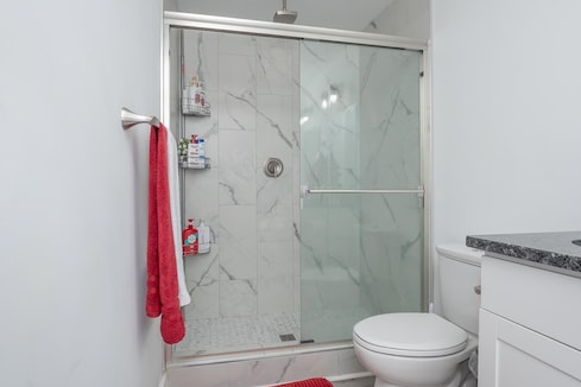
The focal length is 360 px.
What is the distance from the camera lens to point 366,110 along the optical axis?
2.16m

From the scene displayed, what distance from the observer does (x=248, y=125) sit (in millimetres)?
2945

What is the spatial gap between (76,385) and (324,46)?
1.94 metres

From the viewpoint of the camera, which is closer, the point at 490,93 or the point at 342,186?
the point at 490,93

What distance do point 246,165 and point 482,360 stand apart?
2285mm

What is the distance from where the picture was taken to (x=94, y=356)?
0.78 metres

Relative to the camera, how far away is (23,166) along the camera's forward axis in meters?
0.52

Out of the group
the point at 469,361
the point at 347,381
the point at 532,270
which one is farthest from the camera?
the point at 347,381

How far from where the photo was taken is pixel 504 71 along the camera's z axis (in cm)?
159

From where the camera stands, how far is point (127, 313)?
1.07 m

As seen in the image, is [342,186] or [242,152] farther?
[242,152]

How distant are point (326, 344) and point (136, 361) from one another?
1220mm

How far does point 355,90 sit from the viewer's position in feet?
7.04

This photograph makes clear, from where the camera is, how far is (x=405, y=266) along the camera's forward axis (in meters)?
2.22

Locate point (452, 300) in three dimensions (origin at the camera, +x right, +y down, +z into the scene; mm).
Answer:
(758, 502, 1657)

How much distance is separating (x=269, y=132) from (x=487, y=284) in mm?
2272

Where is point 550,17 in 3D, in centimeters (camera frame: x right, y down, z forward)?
(102, -69, 134)

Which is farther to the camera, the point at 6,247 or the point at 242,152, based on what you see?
the point at 242,152

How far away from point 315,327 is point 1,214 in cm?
191

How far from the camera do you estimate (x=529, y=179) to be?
1445 millimetres

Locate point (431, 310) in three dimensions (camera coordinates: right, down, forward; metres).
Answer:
(0.86, 0.71, 2.17)

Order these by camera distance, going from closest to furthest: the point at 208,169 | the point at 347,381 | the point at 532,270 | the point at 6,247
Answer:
the point at 6,247 → the point at 532,270 → the point at 347,381 → the point at 208,169

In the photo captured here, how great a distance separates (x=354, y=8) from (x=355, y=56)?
2.82 feet
